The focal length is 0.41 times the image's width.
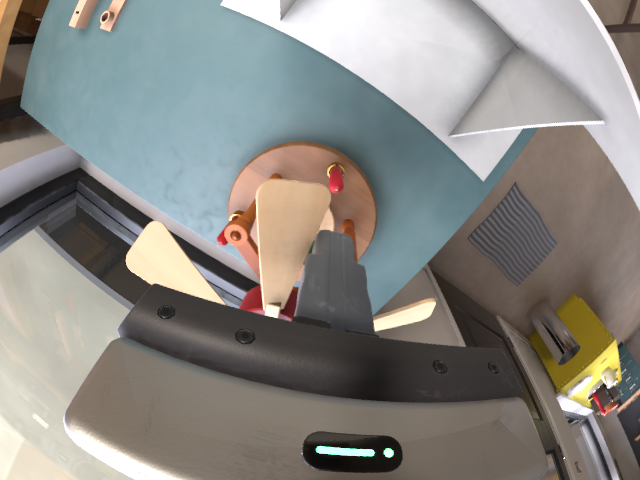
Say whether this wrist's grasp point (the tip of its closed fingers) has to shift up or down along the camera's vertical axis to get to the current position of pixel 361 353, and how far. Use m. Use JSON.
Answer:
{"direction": "down", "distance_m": 0.024}

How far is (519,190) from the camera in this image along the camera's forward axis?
108.2 centimetres

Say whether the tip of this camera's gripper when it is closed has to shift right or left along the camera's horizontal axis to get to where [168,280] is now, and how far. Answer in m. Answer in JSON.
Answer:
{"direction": "left", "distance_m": 0.101}

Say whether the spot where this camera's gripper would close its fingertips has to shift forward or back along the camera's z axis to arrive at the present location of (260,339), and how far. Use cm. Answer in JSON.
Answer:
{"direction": "back", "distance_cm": 9.5}

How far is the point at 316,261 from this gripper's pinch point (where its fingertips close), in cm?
3.9

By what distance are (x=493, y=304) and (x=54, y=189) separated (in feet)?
7.01

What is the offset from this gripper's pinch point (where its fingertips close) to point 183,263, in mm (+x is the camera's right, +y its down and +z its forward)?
(-91, 11, -5)

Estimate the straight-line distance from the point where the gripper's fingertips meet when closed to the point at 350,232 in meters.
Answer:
0.15

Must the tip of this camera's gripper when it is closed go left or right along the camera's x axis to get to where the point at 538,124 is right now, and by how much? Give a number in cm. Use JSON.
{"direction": "right", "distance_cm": 17.1}

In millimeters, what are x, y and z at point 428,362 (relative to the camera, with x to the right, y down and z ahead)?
(29, 32, 61)

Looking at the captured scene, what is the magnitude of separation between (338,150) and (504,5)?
0.25m

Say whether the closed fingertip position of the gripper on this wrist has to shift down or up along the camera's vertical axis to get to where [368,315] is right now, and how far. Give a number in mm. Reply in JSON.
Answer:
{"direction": "down", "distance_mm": 23}

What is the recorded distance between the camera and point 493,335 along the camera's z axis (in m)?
1.18

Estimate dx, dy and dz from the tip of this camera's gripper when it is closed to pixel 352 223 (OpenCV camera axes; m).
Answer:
(0.033, -0.024, 0.175)

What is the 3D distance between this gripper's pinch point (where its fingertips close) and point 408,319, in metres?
0.07

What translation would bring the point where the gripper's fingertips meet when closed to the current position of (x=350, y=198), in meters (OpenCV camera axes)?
(0.031, -0.055, 0.170)

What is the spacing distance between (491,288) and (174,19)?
1.82 metres

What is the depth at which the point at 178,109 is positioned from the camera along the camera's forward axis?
290mm

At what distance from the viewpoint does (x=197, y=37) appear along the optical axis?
0.24m

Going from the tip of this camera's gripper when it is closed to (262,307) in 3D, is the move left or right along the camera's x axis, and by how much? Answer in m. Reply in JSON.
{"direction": "left", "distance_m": 0.043}
